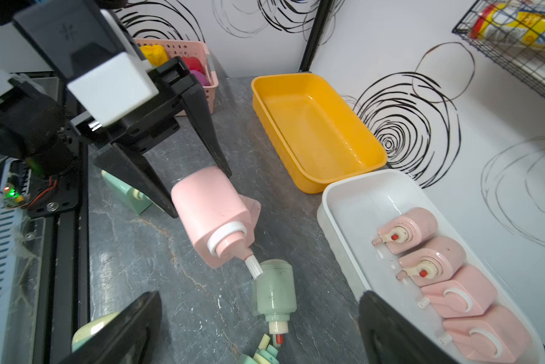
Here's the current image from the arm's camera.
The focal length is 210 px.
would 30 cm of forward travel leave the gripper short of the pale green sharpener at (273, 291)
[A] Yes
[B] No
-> [B]
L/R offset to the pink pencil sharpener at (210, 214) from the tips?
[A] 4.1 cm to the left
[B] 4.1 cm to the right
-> [A]
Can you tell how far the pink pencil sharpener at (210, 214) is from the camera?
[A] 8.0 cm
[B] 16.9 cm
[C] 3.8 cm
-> [B]
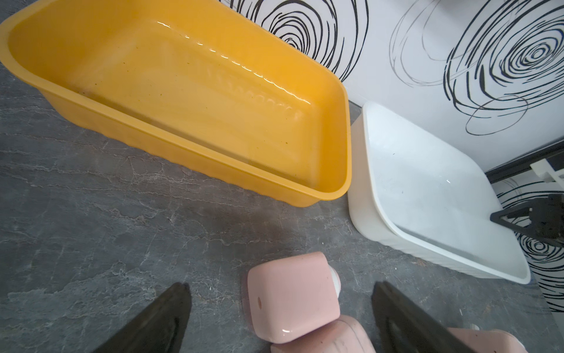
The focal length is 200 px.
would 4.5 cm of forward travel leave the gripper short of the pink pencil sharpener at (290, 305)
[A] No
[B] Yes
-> [A]
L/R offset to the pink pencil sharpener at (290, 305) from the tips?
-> 0.8 cm to the right
